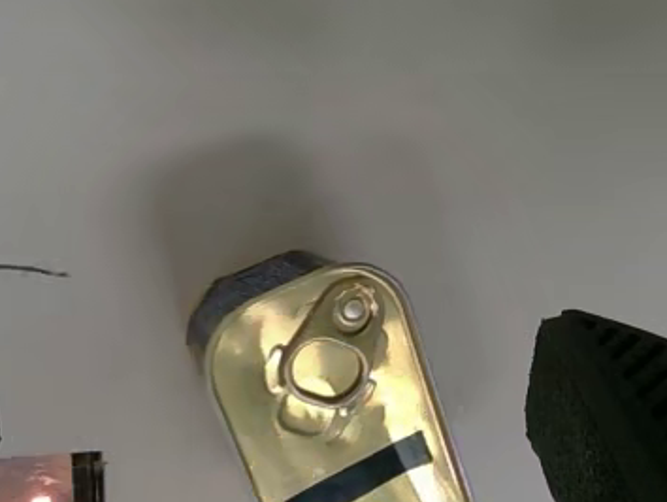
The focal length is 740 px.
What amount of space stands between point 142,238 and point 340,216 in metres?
0.059

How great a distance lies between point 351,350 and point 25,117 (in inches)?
4.14

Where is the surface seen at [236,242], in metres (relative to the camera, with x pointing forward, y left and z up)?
(0.214, 0.028, 0.002)

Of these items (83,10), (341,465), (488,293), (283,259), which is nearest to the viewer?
(341,465)

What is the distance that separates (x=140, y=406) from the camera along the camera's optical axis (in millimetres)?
213

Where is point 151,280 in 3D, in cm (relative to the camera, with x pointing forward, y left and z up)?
(20.9, 5.2, -0.8)

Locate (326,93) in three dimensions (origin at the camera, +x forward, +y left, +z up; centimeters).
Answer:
(21.6, 0.2, 4.6)

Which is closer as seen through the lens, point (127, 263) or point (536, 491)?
point (127, 263)

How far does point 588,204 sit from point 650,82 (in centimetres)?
4.6

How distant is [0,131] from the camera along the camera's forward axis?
0.190 m

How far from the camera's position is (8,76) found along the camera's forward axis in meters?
0.189

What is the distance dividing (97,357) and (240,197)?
61mm

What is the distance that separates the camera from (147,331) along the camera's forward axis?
211 mm

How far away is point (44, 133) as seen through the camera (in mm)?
194

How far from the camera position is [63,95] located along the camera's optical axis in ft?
0.635

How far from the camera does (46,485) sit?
20.8cm

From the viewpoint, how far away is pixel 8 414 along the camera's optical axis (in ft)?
0.662

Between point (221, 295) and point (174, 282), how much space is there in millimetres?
17

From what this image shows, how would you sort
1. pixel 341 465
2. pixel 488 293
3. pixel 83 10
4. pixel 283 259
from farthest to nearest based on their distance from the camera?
pixel 488 293
pixel 283 259
pixel 83 10
pixel 341 465

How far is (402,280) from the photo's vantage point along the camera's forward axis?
233mm

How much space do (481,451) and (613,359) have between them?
0.162 metres

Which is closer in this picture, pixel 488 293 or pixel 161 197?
pixel 161 197

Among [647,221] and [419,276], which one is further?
[647,221]
